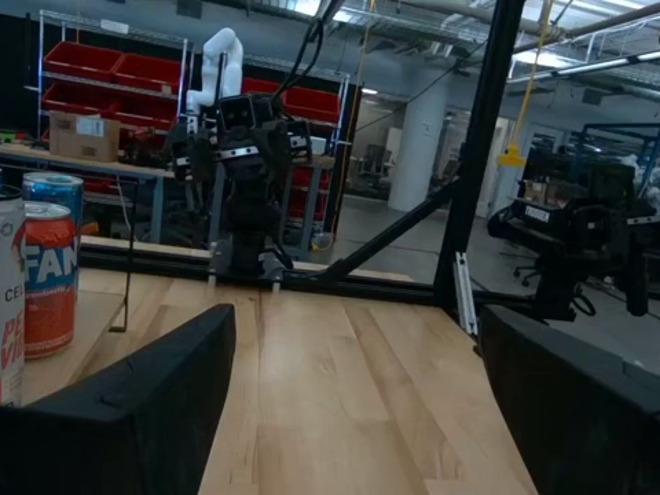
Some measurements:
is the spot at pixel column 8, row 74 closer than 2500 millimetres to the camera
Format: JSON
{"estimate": false}
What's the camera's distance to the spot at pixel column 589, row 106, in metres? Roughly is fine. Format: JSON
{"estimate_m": 4.92}
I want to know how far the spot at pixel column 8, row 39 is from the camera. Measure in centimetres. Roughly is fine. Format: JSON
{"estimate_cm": 356}
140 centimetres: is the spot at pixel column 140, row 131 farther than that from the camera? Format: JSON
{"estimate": true}
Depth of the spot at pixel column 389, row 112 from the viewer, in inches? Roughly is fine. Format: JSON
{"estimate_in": 198}
